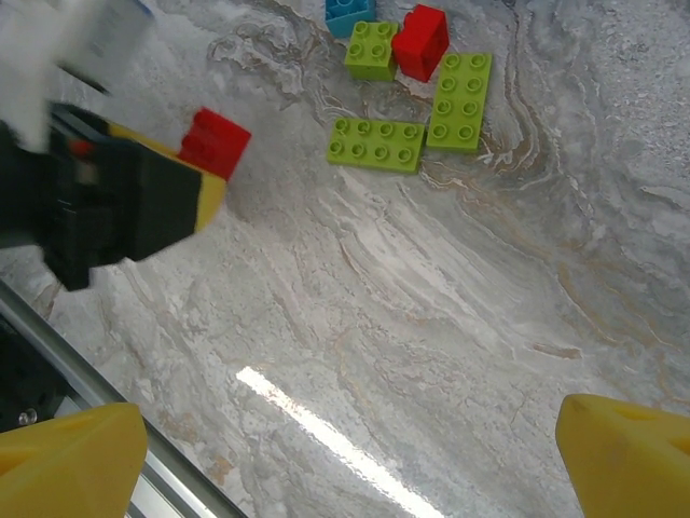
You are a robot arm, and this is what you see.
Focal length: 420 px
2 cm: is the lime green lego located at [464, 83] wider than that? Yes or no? yes
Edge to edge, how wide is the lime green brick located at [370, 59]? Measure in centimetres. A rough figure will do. about 3 cm
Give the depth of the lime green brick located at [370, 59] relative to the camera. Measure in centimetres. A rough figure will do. about 28 cm
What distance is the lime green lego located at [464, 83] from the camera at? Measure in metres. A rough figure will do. about 0.27 m
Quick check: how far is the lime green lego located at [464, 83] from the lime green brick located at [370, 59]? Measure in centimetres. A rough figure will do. about 6 cm
